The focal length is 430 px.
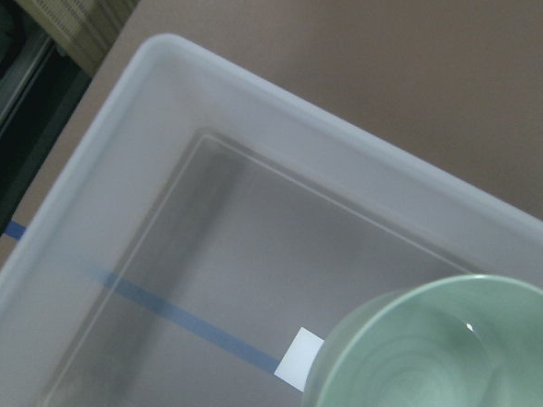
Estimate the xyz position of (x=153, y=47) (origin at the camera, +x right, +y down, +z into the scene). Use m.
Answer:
(-0.055, -0.073, 0.200)

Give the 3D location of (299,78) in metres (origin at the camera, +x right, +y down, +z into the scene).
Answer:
(0.019, -0.088, 0.301)

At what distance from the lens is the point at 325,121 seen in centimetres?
19.1

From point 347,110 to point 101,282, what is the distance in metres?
0.201

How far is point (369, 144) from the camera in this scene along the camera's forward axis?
18.9cm

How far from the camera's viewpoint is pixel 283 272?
0.924ft

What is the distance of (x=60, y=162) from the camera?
11.64 inches

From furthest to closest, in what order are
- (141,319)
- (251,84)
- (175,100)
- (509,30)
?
(509,30) → (141,319) → (175,100) → (251,84)

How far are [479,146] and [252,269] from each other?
0.576ft

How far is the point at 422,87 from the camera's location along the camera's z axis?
29.8 centimetres

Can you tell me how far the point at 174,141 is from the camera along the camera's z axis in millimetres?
275

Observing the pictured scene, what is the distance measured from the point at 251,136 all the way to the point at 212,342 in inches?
5.35

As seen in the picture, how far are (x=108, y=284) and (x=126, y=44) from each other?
0.169 meters

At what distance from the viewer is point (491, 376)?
206 mm

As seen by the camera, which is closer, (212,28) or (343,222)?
(343,222)

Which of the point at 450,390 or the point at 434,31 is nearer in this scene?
the point at 450,390

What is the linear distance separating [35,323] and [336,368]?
16.6 cm

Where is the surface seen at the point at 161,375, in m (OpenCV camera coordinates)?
(-0.071, 0.111, 0.274)

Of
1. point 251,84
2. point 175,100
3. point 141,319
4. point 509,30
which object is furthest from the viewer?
point 509,30

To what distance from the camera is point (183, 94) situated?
0.810 feet

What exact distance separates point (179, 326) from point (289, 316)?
0.072 m

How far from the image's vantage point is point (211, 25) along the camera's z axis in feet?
1.012

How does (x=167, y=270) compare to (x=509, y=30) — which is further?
(x=509, y=30)
